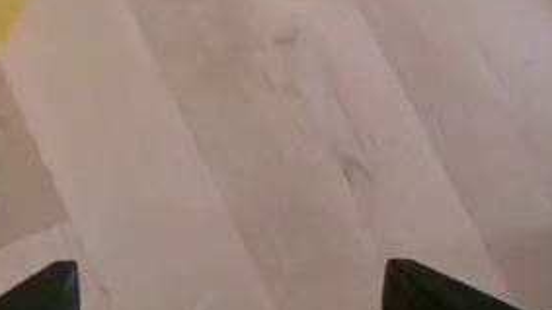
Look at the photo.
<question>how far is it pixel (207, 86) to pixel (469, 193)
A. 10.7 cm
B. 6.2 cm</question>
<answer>A</answer>
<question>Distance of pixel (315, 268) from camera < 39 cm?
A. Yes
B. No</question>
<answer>A</answer>
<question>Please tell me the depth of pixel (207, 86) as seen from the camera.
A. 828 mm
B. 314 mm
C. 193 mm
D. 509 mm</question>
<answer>C</answer>
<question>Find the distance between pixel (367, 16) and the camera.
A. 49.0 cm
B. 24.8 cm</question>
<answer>B</answer>
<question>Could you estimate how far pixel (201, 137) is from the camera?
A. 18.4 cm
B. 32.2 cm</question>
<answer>A</answer>
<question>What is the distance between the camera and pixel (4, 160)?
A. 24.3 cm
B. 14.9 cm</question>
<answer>B</answer>
